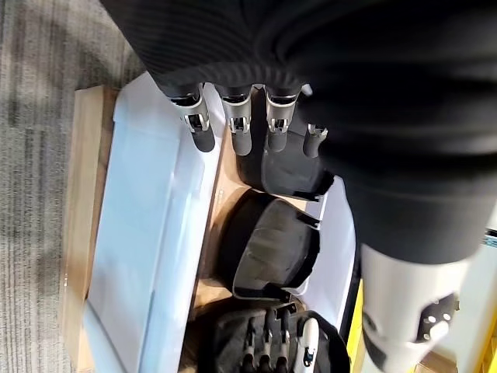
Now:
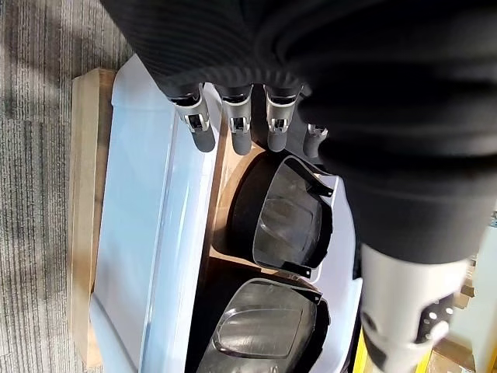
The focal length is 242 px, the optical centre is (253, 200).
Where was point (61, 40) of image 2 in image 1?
[66, 53]
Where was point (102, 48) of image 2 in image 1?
[105, 61]
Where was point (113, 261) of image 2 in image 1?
[109, 270]
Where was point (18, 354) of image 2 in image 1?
[8, 356]
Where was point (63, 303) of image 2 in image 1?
[54, 307]
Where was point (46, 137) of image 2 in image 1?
[46, 146]
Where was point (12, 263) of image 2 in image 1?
[7, 267]
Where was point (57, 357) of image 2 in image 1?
[47, 360]
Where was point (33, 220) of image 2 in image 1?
[29, 225]
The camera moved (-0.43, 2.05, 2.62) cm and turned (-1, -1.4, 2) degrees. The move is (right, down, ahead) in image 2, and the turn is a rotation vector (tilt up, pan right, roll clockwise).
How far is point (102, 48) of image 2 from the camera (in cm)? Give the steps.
In image 1: (105, 61)
Lens distortion: small
Without the rotation = (105, 61) rotated by (1, 1.4, -2) degrees = (107, 63)
Shift in y = 63 - 48 = 15 px
Pixels from centre = 63 - 200 = -137 px
Depth = (focal length * move down - pixels from centre * move ahead) / shift = (242 * 2.05 - (-137) * 2.62) / 15 = (496.1 - (-358.94)) / 15 = 855.04 / 15 = 57.0 cm
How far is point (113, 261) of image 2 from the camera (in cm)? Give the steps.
In image 1: (109, 270)
Lens distortion: small
Without the rotation = (109, 270) rotated by (1, 1.4, -2) degrees = (120, 269)
Shift in y = 269 - 261 = 8 px, too small to triangulate
Depth ~ 36.4 cm
